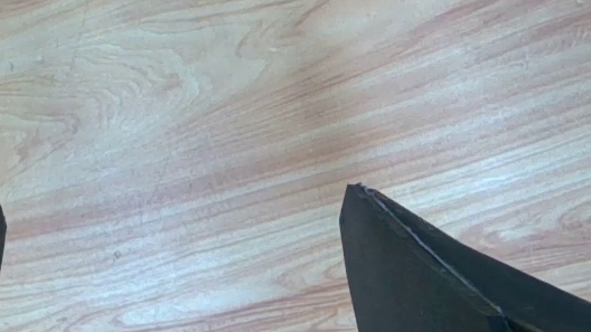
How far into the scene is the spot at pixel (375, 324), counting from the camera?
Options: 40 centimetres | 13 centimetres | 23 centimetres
13 centimetres

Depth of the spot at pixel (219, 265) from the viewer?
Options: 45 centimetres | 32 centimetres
32 centimetres

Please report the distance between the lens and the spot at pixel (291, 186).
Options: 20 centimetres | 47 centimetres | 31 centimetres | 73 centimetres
31 centimetres

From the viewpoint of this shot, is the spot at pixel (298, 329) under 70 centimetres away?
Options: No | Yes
Yes

